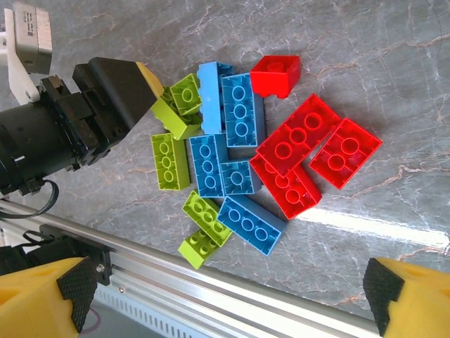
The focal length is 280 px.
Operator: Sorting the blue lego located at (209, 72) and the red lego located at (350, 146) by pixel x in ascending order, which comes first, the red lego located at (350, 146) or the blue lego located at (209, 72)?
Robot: the blue lego
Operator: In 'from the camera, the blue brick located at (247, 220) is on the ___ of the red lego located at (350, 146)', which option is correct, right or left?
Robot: left
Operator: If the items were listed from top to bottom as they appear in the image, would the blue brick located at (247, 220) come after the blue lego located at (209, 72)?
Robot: yes
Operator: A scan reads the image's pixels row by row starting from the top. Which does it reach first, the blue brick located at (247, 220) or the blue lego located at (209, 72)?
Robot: the blue lego
